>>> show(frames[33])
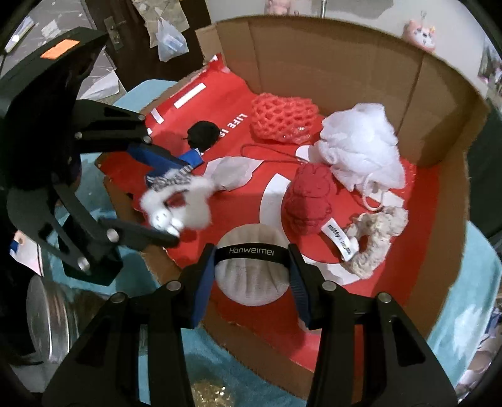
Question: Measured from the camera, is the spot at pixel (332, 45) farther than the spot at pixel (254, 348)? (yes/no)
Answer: yes

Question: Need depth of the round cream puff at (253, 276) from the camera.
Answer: 0.105 meters

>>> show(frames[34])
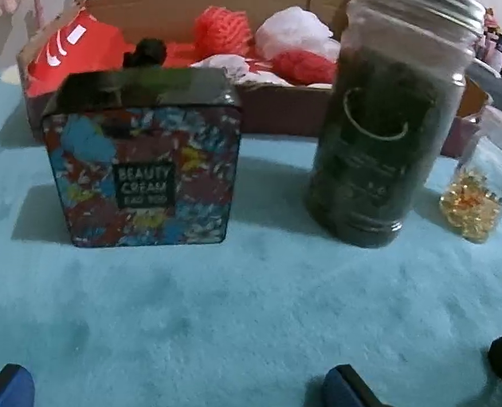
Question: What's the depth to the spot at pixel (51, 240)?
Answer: 0.137 meters

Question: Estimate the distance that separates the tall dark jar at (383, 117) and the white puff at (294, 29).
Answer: 0.273 meters

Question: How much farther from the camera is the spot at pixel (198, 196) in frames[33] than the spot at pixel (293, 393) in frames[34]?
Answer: 0.039 meters

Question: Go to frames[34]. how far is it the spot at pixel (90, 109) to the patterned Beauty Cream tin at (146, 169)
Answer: 0.030 meters

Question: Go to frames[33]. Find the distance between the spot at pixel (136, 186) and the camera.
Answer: 0.224 meters

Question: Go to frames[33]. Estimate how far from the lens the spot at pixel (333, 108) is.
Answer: 0.213 meters

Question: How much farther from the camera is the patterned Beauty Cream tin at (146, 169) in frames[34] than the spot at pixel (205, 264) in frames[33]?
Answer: 0.028 meters

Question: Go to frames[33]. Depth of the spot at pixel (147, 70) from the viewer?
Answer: 0.940 meters

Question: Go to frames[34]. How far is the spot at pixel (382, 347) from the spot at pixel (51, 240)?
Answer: 0.148 meters

